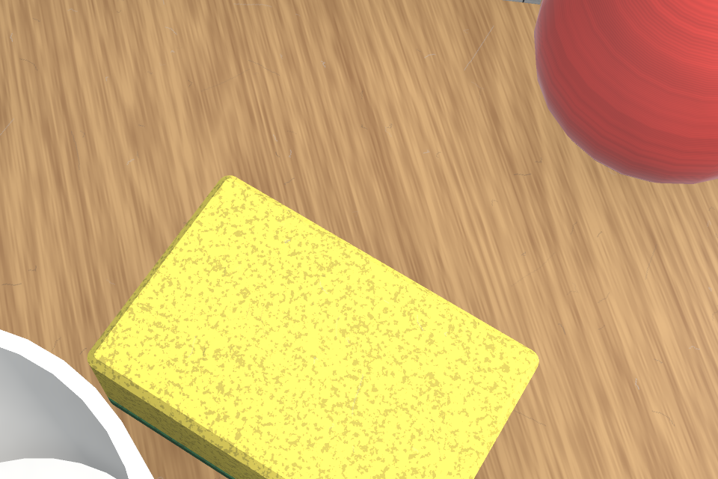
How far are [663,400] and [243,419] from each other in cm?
12.1

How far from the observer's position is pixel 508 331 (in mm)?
314

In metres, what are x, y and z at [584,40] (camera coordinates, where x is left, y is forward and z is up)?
(-0.059, 0.288, 0.052)

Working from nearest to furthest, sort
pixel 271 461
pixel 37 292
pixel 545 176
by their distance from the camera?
pixel 271 461, pixel 37 292, pixel 545 176

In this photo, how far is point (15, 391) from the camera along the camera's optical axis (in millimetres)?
227

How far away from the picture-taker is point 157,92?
34.0 centimetres

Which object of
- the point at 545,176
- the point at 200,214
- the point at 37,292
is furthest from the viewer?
the point at 545,176

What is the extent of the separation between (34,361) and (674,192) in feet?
0.689

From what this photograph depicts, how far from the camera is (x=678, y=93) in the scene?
0.915 feet

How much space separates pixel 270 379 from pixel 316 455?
22mm

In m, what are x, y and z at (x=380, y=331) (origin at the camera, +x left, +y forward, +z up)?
(-0.005, 0.273, -0.023)

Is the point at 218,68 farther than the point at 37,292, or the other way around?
the point at 218,68

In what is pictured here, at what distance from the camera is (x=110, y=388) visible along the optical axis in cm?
27.9

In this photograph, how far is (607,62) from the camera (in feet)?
0.933

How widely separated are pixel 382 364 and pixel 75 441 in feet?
0.246

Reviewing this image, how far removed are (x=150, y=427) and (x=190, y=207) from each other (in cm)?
6.7

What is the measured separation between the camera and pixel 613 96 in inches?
11.29

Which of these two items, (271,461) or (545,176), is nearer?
(271,461)

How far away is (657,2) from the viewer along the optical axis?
0.910 ft

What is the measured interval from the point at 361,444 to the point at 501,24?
158mm

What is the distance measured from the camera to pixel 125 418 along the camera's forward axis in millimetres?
298

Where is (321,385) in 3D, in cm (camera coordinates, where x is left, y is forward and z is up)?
(0.9, 26.7, -3.5)
